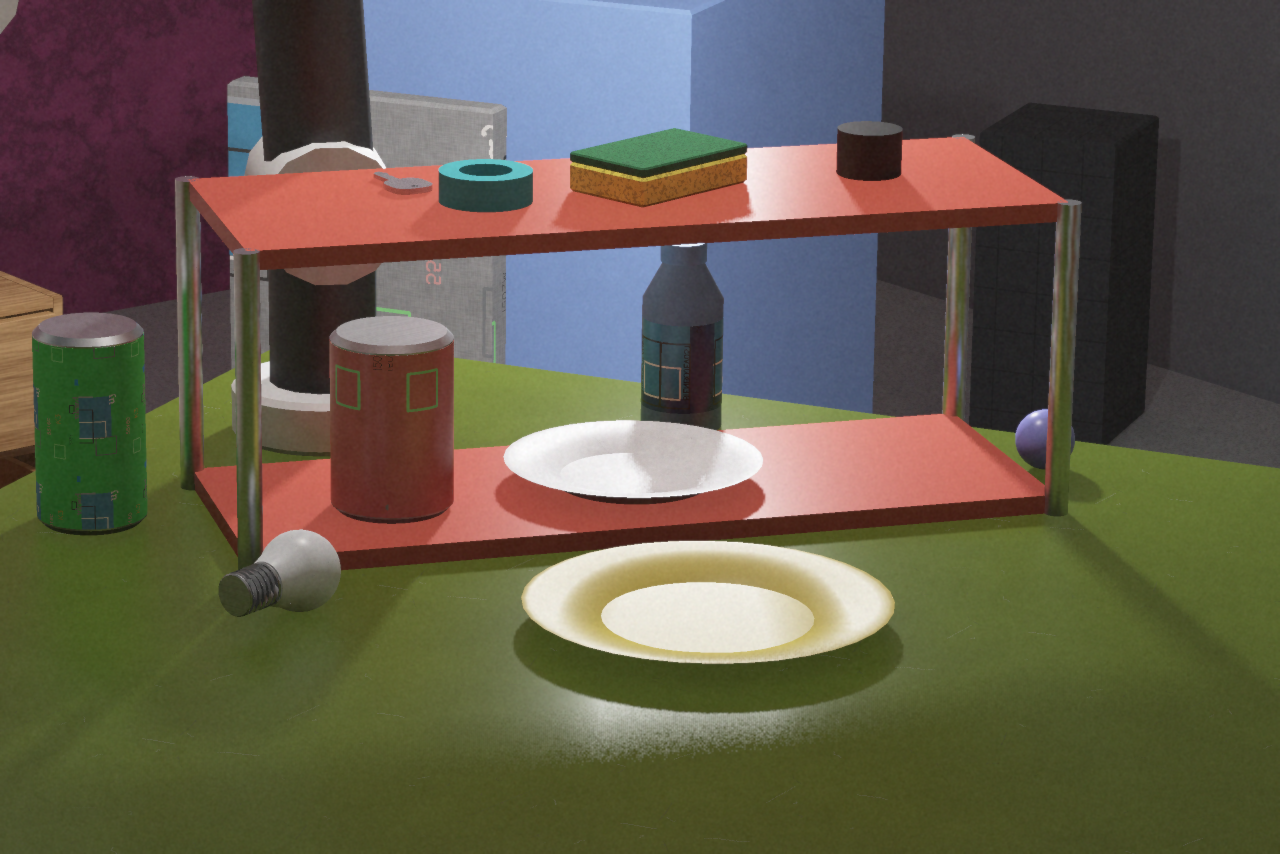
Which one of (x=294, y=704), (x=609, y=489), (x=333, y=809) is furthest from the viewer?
(x=609, y=489)

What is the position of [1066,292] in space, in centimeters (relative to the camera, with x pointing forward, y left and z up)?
(257.7, -25.6, 8.1)

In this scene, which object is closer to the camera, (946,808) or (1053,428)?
(946,808)

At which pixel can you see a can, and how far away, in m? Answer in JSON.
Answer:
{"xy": [392, 419], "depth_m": 2.526}

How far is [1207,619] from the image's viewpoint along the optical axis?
2440 mm

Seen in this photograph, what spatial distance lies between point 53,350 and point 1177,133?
152.17 inches

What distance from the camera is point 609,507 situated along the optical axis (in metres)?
2.58

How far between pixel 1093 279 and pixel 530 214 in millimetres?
3385

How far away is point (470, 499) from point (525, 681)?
288 millimetres

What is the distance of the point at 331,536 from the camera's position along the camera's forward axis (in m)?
2.52

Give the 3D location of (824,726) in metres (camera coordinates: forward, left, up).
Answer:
(2.268, -0.098, -0.158)

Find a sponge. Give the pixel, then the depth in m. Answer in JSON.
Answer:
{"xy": [658, 167], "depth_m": 2.541}

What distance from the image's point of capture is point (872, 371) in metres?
4.83

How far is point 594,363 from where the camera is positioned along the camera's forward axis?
4344 millimetres

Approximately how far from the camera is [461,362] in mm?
2927

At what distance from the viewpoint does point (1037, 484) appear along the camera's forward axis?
2.64m

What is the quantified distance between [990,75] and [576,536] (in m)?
4.04

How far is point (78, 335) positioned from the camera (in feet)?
8.29

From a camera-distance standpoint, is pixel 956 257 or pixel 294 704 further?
pixel 956 257
